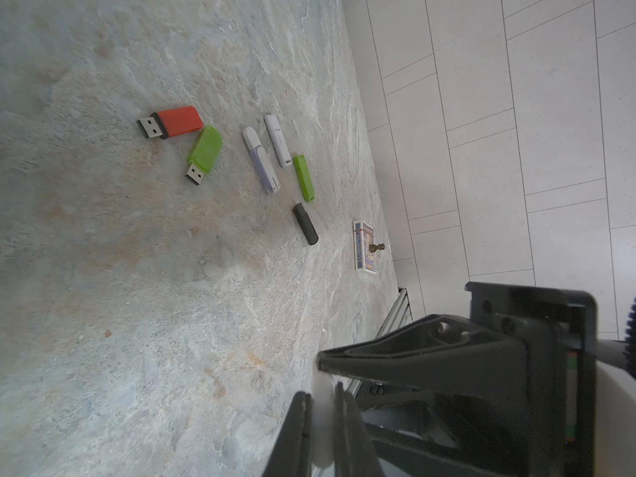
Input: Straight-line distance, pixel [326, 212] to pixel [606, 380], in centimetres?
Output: Approx. 33.5 cm
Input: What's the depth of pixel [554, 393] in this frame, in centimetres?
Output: Approx. 9.6 cm
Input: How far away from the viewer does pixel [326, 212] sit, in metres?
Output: Approx. 0.402 m
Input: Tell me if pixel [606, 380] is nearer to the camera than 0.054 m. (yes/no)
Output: No
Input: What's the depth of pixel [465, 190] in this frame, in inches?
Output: Approx. 24.1 in
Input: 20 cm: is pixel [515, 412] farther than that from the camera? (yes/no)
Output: No
